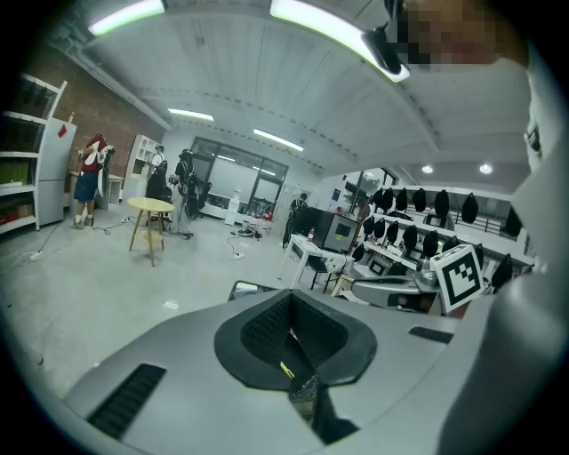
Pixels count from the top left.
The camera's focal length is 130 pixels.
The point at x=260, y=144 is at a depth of 158.7 inches.
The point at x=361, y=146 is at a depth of 91.9 inches.
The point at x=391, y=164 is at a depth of 94.0 inches.
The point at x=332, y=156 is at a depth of 132.9 inches.
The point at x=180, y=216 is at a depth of 84.7 inches.
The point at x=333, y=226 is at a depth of 60.5 inches.
